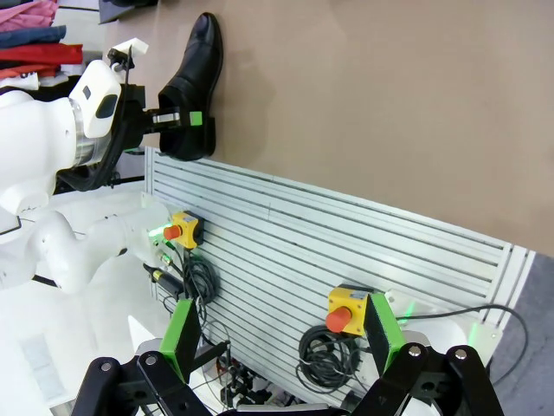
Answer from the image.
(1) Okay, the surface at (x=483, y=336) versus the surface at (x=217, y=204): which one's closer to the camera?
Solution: The surface at (x=483, y=336)
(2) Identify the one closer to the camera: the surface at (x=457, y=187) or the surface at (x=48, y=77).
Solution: The surface at (x=457, y=187)
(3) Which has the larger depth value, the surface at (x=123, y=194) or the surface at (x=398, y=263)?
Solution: The surface at (x=123, y=194)
